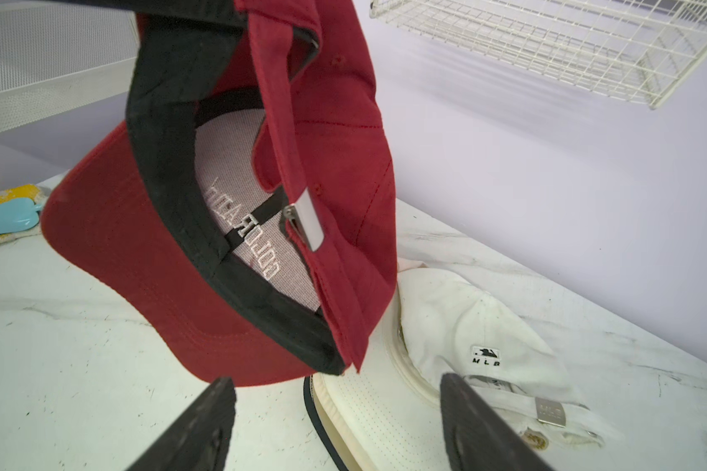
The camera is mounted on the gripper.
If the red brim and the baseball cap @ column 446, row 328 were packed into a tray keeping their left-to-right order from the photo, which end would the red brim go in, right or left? left
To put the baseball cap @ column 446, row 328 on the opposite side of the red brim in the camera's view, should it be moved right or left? left
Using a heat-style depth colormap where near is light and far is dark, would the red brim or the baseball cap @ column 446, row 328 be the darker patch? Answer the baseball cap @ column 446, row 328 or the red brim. the baseball cap
